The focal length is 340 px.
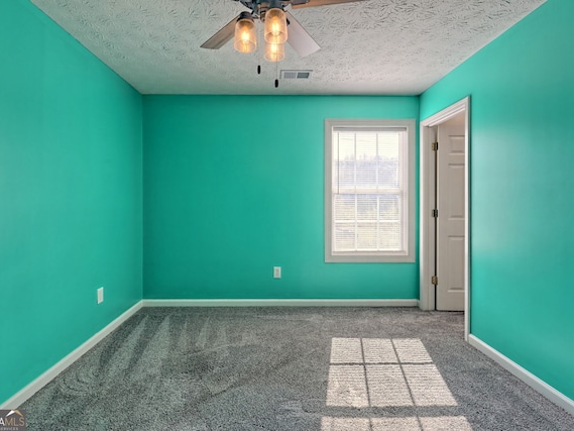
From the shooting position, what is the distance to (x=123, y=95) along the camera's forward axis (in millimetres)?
3463

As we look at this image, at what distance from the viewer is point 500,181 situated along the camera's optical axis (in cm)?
254

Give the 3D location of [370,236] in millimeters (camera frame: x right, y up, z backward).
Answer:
(992, -251, -4058)

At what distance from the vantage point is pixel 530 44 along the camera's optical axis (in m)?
2.24

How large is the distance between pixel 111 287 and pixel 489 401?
314 centimetres

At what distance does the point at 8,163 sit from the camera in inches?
76.0

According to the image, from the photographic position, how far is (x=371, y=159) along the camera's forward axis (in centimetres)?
406

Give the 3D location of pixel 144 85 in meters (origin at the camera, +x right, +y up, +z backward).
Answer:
(-1.51, 1.38, -3.62)

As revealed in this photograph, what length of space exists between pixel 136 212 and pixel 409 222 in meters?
3.12

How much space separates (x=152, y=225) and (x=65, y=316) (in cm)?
162

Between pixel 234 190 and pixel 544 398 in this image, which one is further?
pixel 234 190

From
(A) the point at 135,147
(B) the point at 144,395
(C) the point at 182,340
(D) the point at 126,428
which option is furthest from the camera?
(A) the point at 135,147

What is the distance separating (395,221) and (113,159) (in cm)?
312

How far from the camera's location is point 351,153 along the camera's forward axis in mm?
4041

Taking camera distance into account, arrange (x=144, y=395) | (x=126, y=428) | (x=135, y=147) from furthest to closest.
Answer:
(x=135, y=147)
(x=144, y=395)
(x=126, y=428)

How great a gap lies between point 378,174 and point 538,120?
6.38 ft

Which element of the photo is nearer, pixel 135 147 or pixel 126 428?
pixel 126 428

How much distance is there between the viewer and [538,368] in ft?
7.17

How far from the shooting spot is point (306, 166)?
398cm

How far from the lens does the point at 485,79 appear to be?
2.70 m

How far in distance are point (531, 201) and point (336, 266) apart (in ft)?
7.05

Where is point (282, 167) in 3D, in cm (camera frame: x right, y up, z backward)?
(-5, 56, -398)
